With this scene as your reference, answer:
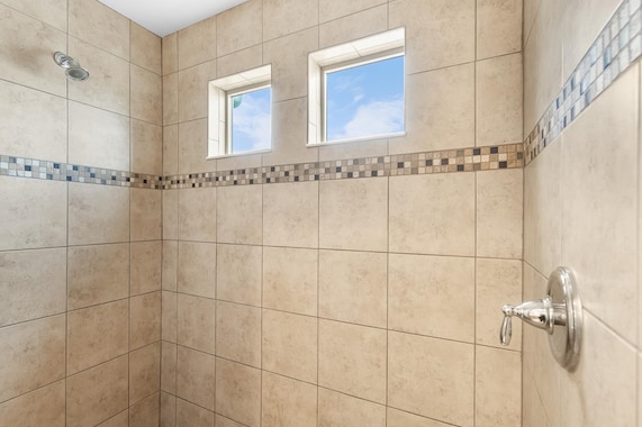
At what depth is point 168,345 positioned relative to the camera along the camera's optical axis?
2049mm

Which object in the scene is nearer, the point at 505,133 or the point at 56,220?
the point at 505,133

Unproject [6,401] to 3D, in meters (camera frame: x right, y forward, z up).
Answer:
(-1.44, 1.39, -0.86)

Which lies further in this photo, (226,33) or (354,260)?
(226,33)

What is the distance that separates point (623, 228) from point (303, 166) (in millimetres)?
1301

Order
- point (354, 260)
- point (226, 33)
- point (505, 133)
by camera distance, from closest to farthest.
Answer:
1. point (505, 133)
2. point (354, 260)
3. point (226, 33)

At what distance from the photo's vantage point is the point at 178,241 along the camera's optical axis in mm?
2022

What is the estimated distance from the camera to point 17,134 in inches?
56.3

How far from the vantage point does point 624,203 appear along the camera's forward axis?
18.3 inches

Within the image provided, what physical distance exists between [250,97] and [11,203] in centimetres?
135

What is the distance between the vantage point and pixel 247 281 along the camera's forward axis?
5.82ft

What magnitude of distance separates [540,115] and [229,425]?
6.79 feet

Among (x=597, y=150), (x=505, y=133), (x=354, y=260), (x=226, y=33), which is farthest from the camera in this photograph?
(x=226, y=33)

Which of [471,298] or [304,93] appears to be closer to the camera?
[471,298]

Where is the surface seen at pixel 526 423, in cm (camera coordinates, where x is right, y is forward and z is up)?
(70, 113, -72)

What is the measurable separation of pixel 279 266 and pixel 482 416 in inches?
42.2

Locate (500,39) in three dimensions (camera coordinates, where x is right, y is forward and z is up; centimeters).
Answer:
(69, 127, 67)

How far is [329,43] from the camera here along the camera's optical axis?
159 centimetres

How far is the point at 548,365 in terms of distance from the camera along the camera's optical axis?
85 cm

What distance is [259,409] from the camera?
172cm

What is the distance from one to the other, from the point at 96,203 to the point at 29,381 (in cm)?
91

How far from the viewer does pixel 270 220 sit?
5.62ft

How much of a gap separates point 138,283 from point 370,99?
1.75 m
